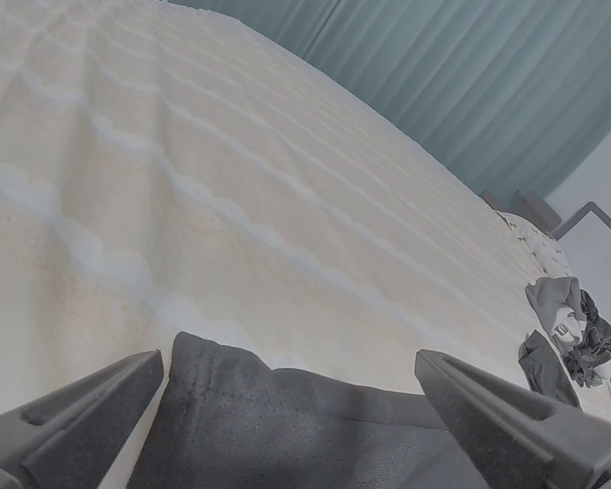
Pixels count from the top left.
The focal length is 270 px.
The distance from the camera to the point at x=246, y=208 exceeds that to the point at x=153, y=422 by 10 centimeters.
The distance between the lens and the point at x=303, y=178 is 26 centimeters.
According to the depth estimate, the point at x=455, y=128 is 135 centimeters from the camera.
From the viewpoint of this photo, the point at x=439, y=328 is 23 centimeters away.
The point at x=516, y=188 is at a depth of 153 centimeters.
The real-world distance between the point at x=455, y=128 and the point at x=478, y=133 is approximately 15 centimeters.
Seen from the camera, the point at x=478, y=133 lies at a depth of 135 centimeters.
